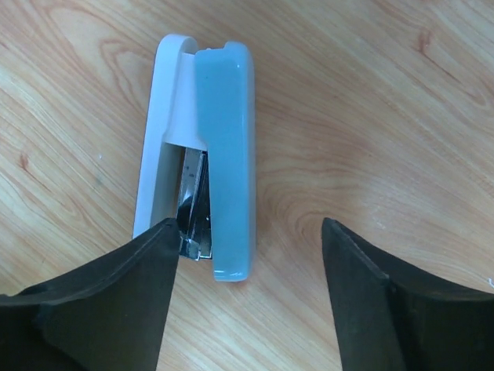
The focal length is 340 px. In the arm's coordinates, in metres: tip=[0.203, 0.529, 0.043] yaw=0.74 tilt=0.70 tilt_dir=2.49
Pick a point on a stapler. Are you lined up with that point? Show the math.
Stapler: pixel (196, 184)
Going straight down, the gripper lands at: (236, 227)
Error right in the image ≈ -0.017 m
Error up in the image ≈ 0.020 m
Image right, in the arm's axes = (cos(yaw), sin(yaw)) = (cos(0.74), sin(0.74)) = (0.738, 0.674)
Image up, in the arm's axes = (-sin(yaw), cos(yaw)) = (-0.674, 0.738)
Move = error right × image right + error up × image up = -0.017 × (0.738, 0.674) + 0.020 × (-0.674, 0.738) = (-0.026, 0.003) m
Target = tip + move = (0.203, 0.529) + (-0.026, 0.003) = (0.177, 0.532) m
Distance to move = √((-0.026)² + 0.003²) = 0.026 m
Lined up (within 0.02 m)? 0.026 ≥ 0.02, so no
